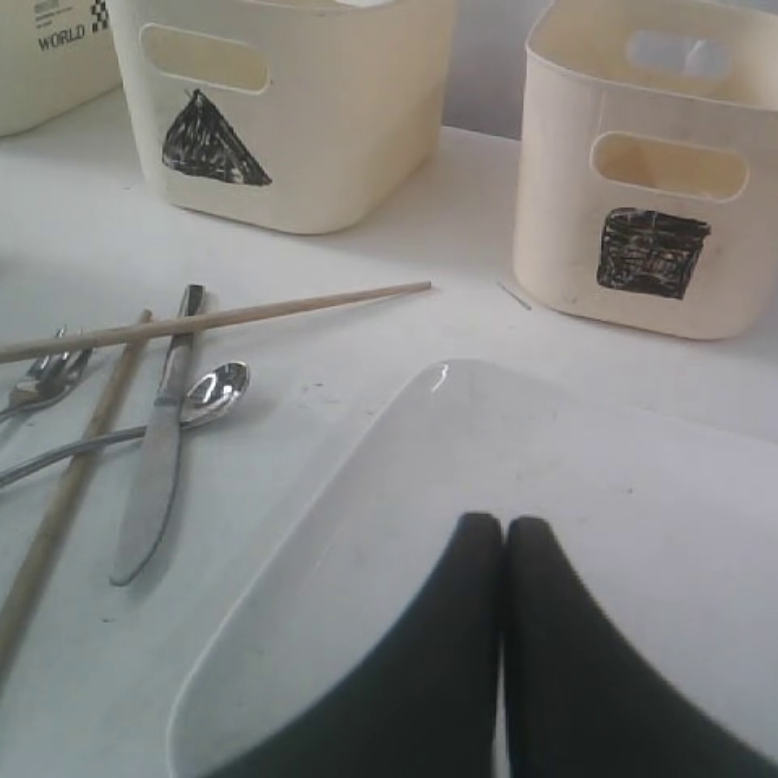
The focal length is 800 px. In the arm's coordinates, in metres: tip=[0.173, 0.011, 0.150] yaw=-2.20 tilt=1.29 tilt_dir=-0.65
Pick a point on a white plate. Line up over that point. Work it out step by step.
White plate: at (718, 535)
Spot straight below the gripper: below the picture
Offset right in the picture ≈ 0.108 m
Offset up in the picture ≈ 0.156 m
Picture right, in the arm's axes = (cos(yaw), sin(yaw)) = (cos(-2.20), sin(-2.20)) = (-0.589, -0.808)
Picture up, in the arm's axes = (-sin(yaw), cos(yaw)) = (0.808, -0.589)
Move = offset right * picture right + offset up * picture up = 0.108 * (-0.589, -0.808) + 0.156 * (0.808, -0.589) = (0.062, -0.179) m
New position = tip + move = (0.173, 0.011) + (0.062, -0.179) = (0.235, -0.168) m
Length of the move = sqrt(0.062^2 + (-0.179)^2) = 0.189 m
Lined up before moving (within 0.02 m)? 0.189 >= 0.02, so no
